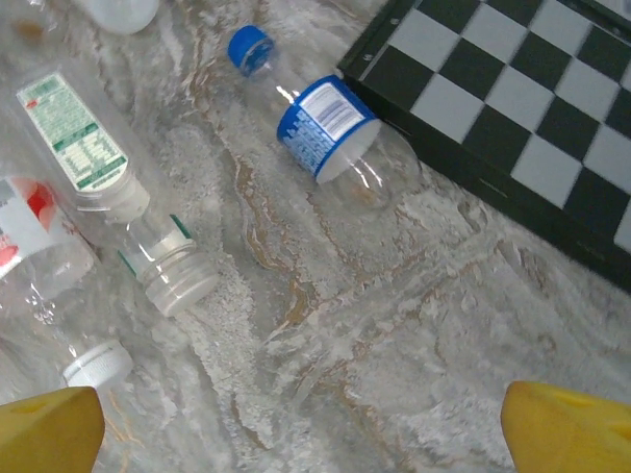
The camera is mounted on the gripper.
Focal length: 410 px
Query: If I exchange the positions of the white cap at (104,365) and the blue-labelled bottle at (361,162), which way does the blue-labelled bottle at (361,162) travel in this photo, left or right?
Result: left
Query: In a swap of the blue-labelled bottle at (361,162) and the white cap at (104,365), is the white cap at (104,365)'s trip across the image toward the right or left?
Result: right
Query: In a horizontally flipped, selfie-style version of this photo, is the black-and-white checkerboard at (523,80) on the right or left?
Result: left
